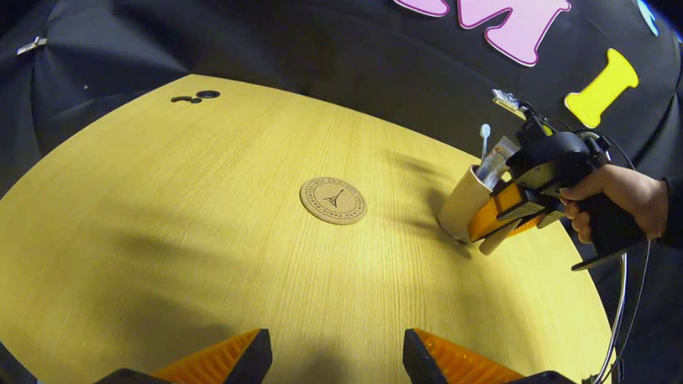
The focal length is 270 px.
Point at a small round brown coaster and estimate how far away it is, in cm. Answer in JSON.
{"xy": [332, 198], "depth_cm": 35.8}
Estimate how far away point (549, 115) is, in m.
0.487
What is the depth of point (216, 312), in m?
0.200
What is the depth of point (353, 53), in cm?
48.5
